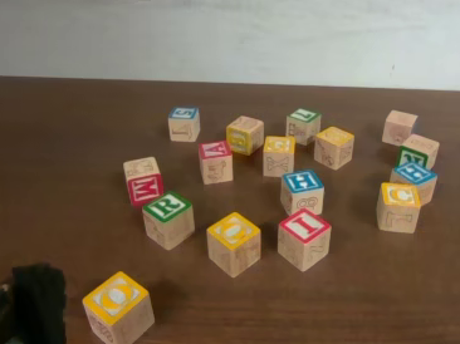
<question>Could you tell me whether the yellow-faced wooden cube at pixel (234, 234) would fit into a gap 3 inches wide?</question>
<answer>Yes.</answer>
<question>how far away is the yellow-faced wooden cube at pixel (234, 234) from the camera in this shot
Reply in plain English.</question>
<answer>Looks like 12.2 inches.</answer>
